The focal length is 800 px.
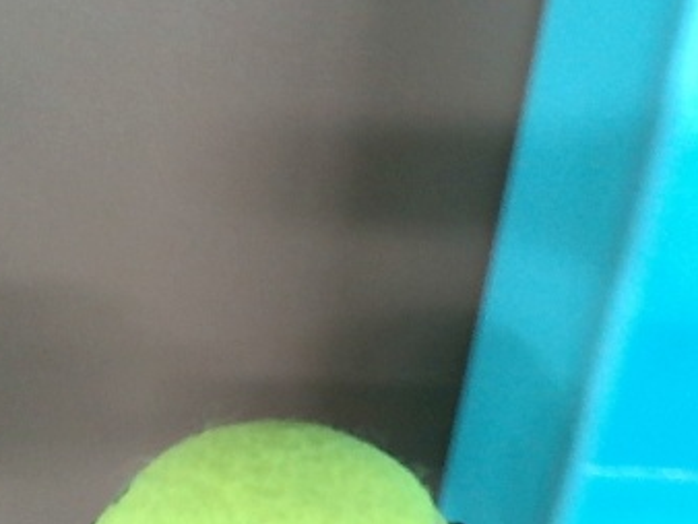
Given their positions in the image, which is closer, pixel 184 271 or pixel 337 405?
pixel 184 271

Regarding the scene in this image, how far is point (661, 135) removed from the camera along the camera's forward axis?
0.153 meters

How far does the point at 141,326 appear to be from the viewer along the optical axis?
0.815 ft

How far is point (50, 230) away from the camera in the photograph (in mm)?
235

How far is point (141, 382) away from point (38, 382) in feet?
0.105

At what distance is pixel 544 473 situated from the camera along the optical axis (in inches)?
7.44

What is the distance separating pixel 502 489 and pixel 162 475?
0.128 meters

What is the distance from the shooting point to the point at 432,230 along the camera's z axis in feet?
0.822

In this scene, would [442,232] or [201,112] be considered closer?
[201,112]

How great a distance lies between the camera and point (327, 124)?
9.28 inches

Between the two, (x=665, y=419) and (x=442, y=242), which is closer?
(x=442, y=242)

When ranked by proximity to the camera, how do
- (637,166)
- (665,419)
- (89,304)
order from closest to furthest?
1. (637,166)
2. (89,304)
3. (665,419)

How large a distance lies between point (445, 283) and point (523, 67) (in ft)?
0.233

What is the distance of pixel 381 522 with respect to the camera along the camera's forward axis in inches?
4.18

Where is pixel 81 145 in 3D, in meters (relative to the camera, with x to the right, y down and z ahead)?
(-0.077, -0.034, 0.229)

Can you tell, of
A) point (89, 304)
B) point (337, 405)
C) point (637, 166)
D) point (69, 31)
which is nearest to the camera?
point (637, 166)

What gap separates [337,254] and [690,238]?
118 mm

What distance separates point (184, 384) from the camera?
25.7 cm

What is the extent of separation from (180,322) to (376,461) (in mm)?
144

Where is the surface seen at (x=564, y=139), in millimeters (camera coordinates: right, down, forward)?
(55, -32, 206)

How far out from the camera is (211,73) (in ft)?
0.744

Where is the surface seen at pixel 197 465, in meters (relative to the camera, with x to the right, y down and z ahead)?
(-0.021, 0.029, 0.112)

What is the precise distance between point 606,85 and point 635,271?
48 millimetres
